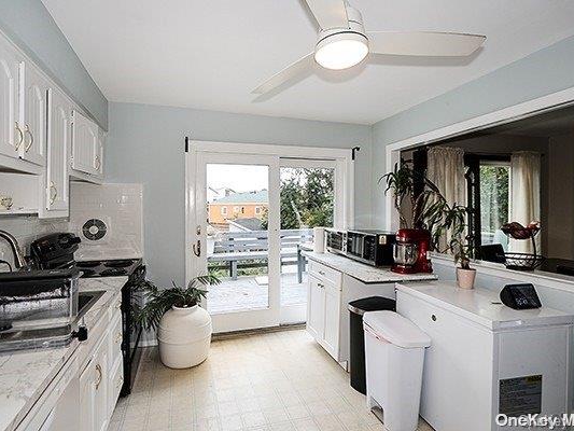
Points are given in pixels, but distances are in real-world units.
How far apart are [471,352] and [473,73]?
6.58ft

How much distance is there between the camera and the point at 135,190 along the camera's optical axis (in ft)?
10.4

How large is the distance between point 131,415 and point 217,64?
251 cm

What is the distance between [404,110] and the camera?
3350mm

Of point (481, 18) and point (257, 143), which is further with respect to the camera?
point (257, 143)

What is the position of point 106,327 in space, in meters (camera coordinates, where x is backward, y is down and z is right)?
(-1.81, 0.63, -1.02)

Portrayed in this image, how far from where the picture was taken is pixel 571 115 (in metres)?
2.27

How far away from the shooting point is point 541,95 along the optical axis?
2.06 m

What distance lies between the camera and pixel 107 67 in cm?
237

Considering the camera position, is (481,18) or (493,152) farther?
(493,152)

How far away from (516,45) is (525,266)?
146cm

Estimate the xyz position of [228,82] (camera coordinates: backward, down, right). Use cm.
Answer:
(-265, -109, -48)

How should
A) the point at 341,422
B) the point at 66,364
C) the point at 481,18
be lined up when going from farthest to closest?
the point at 341,422
the point at 481,18
the point at 66,364

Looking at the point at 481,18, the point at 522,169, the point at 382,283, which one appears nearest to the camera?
the point at 481,18

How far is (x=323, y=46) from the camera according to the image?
1.27 meters

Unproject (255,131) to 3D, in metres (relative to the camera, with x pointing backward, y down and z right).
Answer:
(-3.54, -0.92, -0.34)

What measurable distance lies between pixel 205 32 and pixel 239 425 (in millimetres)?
2465

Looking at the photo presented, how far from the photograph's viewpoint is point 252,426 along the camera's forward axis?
2.10m

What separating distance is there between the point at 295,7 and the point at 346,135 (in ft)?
7.53

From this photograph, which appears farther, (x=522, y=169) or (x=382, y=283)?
(x=522, y=169)

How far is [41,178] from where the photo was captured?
1653 mm

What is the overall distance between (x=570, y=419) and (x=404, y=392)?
0.87 metres

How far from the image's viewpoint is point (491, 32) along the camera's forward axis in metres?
1.89
